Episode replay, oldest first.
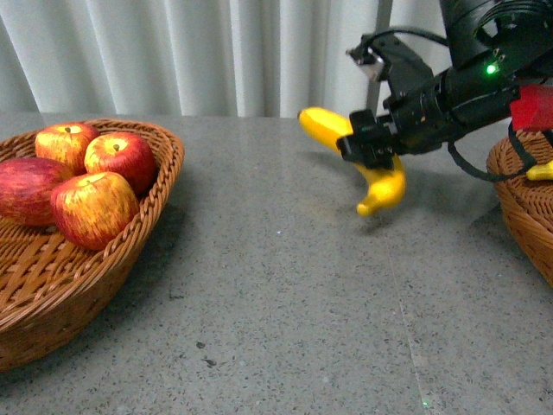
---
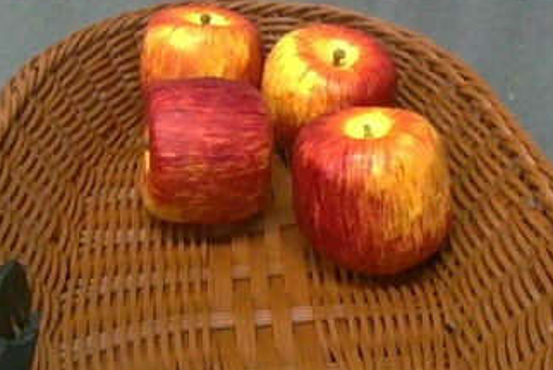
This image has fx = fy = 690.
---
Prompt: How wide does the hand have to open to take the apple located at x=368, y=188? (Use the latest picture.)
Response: 6.3 cm

